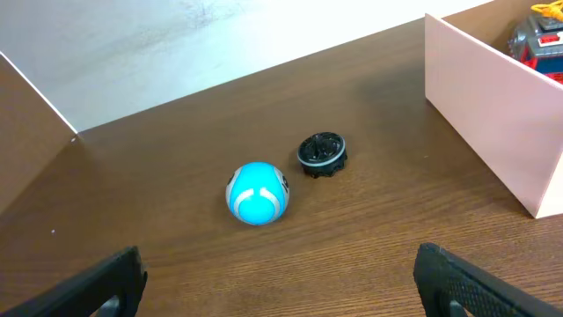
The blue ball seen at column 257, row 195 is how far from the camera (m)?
0.250 metres
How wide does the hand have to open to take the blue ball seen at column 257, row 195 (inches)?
2.3 inches
